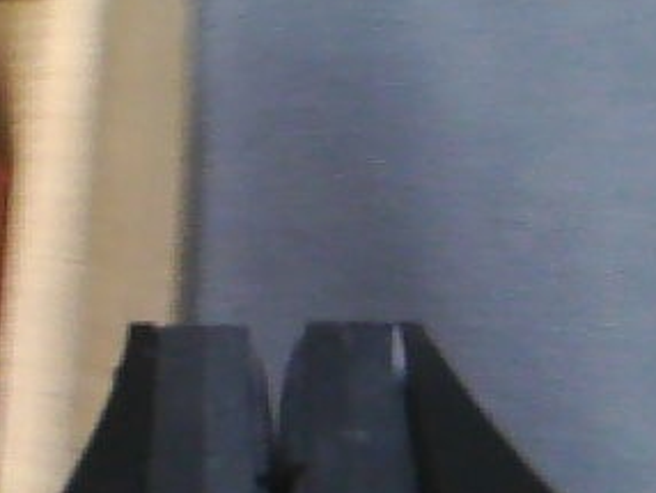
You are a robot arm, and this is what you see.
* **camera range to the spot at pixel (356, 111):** 405 millimeters
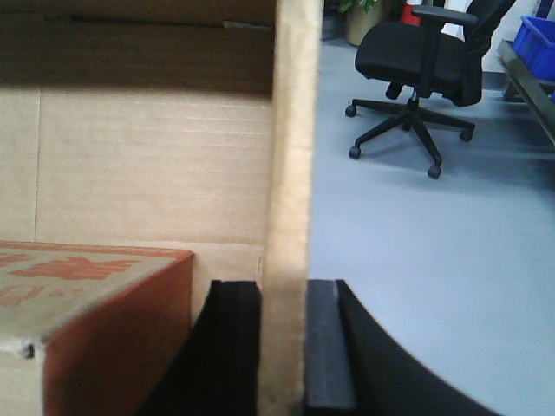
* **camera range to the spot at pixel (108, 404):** 186 millimeters
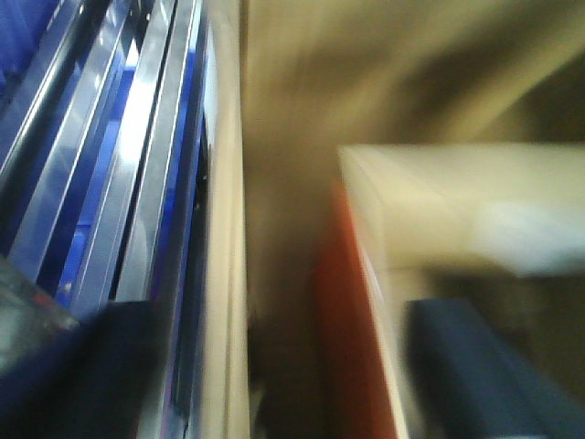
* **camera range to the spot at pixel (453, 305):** 94 millimeters
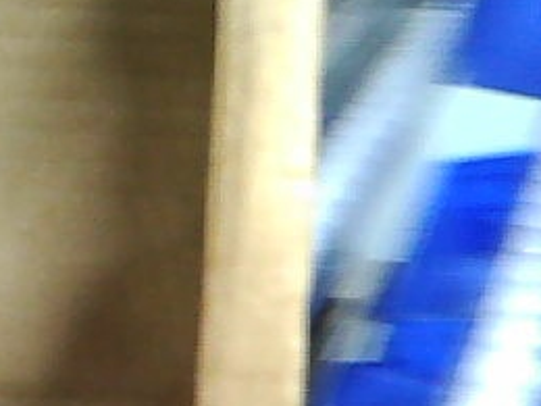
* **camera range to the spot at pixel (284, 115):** 86 millimeters
